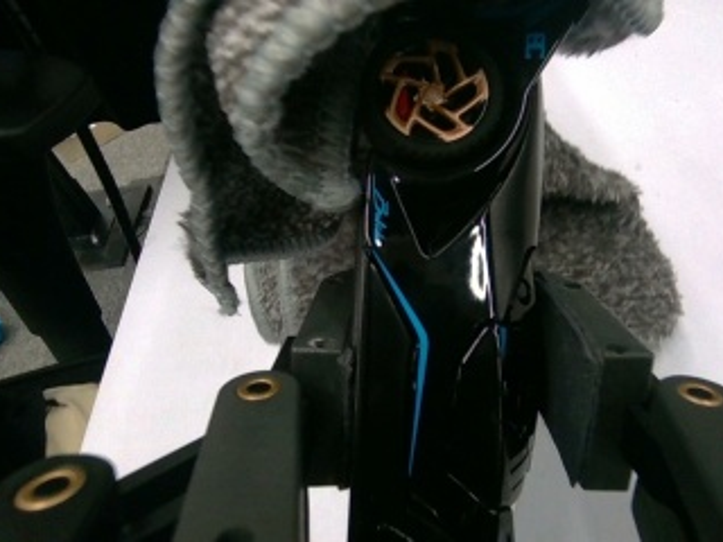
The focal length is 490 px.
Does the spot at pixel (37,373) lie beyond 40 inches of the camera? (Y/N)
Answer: N
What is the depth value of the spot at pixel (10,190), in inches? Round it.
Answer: Approx. 14 inches
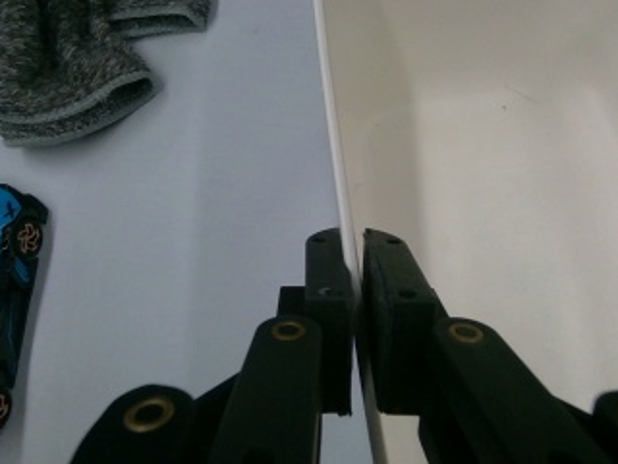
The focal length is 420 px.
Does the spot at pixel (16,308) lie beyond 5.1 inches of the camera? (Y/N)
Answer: Y
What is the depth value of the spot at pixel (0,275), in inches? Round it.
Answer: Approx. 9 inches
